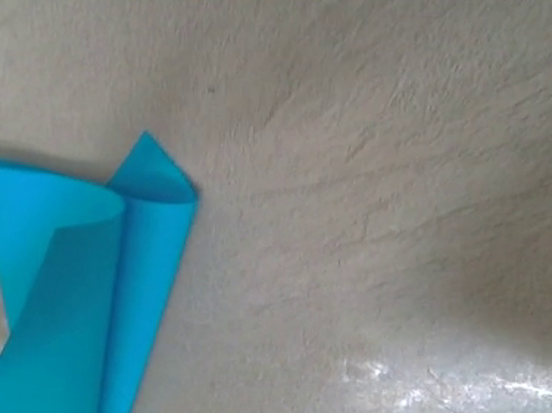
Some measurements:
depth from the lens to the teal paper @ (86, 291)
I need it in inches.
5.4in.

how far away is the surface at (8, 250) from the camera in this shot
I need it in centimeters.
16.1cm.

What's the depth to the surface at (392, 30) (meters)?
0.098m.

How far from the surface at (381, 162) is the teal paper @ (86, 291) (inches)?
3.0in.

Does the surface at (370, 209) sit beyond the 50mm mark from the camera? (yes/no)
Yes.

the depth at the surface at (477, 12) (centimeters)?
9.2cm.

